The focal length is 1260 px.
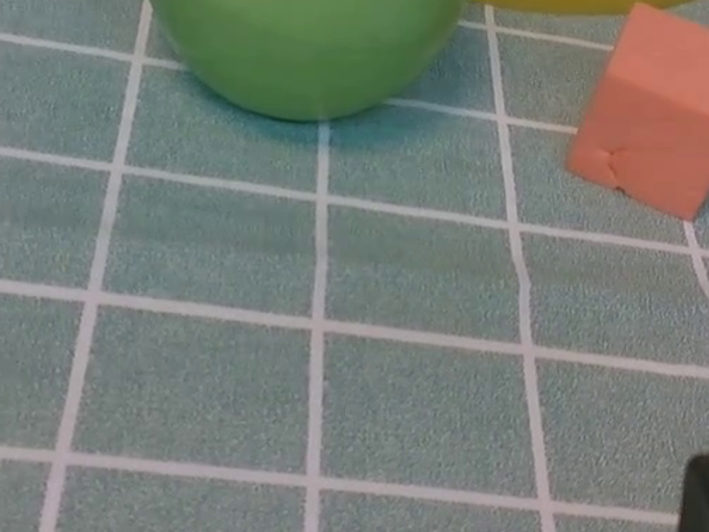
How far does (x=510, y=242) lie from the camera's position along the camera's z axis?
12.12 inches

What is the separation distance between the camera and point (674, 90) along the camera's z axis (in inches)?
11.97

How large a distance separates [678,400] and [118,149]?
0.466 ft

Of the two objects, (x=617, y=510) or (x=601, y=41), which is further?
(x=601, y=41)

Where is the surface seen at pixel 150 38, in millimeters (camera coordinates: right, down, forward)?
(-53, -59, 330)

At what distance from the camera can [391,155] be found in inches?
12.58

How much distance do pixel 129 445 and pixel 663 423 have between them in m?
0.117

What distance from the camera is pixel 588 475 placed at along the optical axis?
266 millimetres

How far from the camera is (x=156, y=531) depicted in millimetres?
236

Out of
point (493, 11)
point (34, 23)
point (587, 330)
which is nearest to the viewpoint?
point (587, 330)

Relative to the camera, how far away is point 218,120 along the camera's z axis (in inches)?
12.37

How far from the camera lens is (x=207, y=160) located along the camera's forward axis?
304 millimetres

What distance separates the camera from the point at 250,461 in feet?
0.820

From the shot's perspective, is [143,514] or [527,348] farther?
[527,348]

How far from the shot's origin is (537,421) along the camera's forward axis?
10.71 inches

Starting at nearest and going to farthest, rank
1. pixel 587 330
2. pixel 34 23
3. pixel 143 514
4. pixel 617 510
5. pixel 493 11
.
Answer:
pixel 143 514 → pixel 617 510 → pixel 587 330 → pixel 34 23 → pixel 493 11

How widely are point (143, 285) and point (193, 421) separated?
0.118ft

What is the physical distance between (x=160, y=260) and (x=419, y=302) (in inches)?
2.30

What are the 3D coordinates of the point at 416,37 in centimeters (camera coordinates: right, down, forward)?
(1.4, -5.3, 29.3)

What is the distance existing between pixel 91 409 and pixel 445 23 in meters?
0.124

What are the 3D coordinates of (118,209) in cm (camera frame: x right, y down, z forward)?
(-5.3, -1.3, 28.7)

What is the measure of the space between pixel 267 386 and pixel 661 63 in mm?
129

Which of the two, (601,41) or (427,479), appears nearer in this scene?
(427,479)
